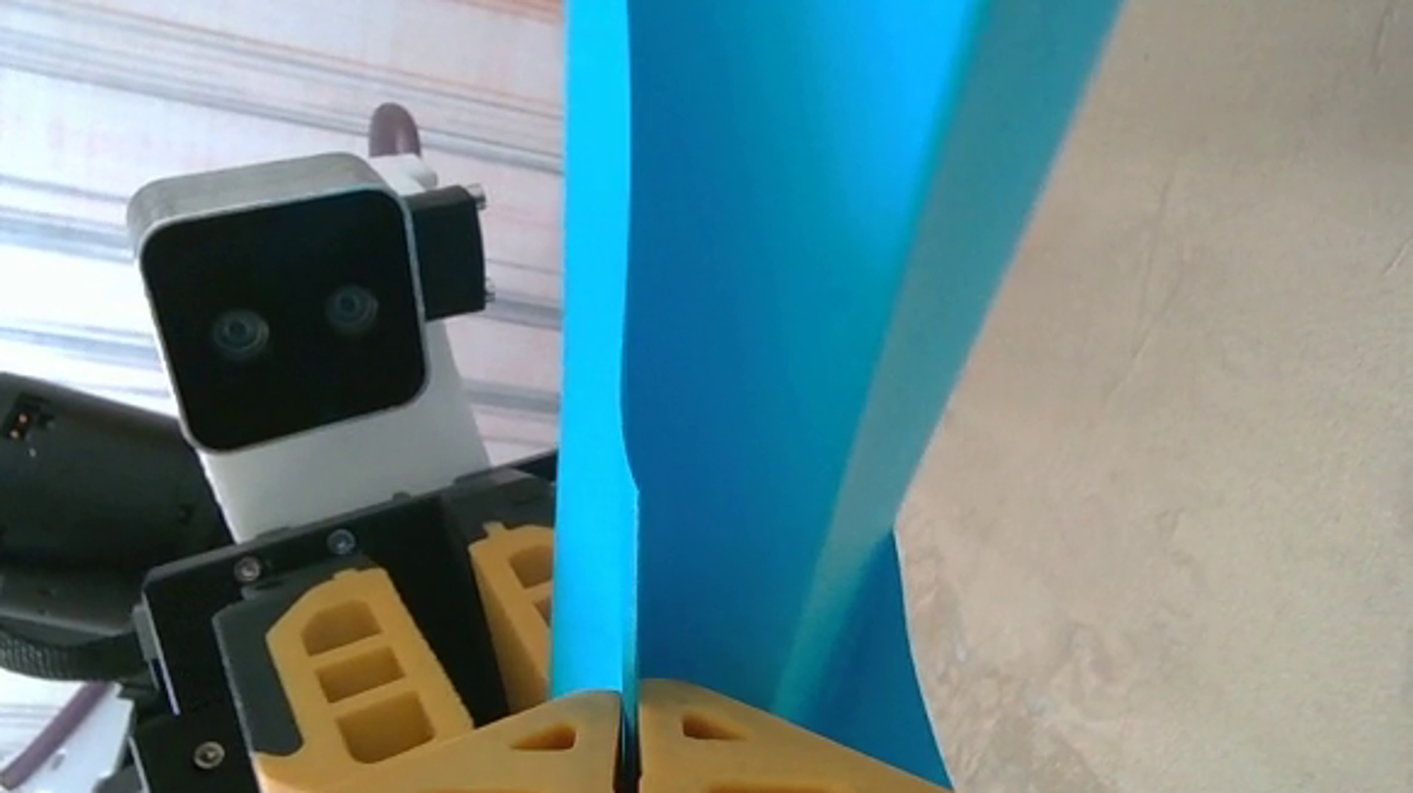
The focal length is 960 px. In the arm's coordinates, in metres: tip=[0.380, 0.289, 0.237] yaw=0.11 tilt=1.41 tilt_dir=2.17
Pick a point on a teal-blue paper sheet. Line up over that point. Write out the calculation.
Teal-blue paper sheet: at (774, 257)
Going straight down, the gripper lands: right of the image
Gap right in the image ≈ 0.020 m, after correcting for the viewing angle (in raw pixels, the point is left of the landing spot)
Gap up in the image ≈ 0.045 m
Image right, in the arm's axes = (cos(yaw), sin(yaw)) = (cos(0.11), sin(0.11)) = (0.994, 0.110)
Image up, in the arm's axes = (-sin(yaw), cos(yaw)) = (-0.110, 0.994)
Move = gap right · image right + gap up · image up = 0.020 · (0.994, 0.110) + 0.045 · (-0.110, 0.994) = (0.015, 0.047) m
Goal = tip + move = (0.380, 0.289) + (0.015, 0.047) = (0.395, 0.336) m
Distance to move = √(0.015² + 0.047²) = 0.049 m
Lined up before the move (within 0.02 m)? 0.049 ≥ 0.02, so no
